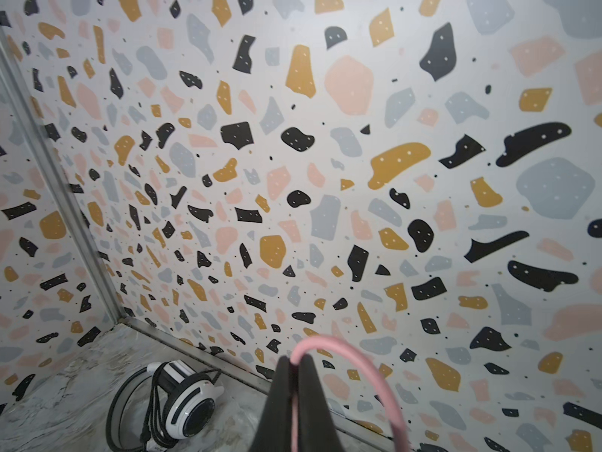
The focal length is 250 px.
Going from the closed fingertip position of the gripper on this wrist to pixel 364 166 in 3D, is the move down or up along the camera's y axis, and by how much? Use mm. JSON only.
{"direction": "up", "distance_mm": 120}

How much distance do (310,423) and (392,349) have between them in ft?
1.345

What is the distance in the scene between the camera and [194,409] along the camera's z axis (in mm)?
462

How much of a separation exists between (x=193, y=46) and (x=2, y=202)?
22.42 inches

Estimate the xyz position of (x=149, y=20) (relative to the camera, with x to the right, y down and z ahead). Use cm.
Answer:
(-22.1, -28.0, 36.2)

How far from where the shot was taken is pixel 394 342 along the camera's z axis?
0.411 metres

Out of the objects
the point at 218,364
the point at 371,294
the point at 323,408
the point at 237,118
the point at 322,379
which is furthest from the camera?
the point at 218,364

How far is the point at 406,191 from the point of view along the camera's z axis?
315mm

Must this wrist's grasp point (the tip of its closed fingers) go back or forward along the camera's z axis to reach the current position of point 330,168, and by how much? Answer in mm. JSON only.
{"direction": "forward", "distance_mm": 248}

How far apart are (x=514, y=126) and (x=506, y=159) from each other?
3.0cm

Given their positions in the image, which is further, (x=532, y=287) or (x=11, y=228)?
(x=11, y=228)

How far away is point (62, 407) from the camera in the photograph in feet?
1.791

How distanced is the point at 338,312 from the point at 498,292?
22.2 centimetres

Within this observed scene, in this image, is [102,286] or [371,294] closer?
[371,294]

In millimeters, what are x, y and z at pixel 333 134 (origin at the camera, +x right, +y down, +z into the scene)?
(41, -110, 325)

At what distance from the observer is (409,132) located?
28.9cm

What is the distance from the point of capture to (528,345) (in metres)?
0.326

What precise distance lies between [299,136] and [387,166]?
0.122 metres

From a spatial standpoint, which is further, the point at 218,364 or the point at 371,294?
the point at 218,364

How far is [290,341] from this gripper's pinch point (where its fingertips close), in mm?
459

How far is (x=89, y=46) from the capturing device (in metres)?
0.423

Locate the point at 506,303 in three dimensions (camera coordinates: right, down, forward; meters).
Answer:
(0.252, 0.088, 0.317)

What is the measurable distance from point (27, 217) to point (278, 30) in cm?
70.2

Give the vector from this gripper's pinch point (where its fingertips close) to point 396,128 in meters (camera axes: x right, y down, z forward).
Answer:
(0.112, -0.155, 0.199)

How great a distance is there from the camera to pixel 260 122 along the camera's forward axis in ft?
1.177

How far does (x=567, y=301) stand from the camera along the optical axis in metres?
0.290

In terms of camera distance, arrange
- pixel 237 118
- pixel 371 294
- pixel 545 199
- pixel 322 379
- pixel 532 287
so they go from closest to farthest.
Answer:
pixel 545 199 < pixel 532 287 < pixel 237 118 < pixel 371 294 < pixel 322 379
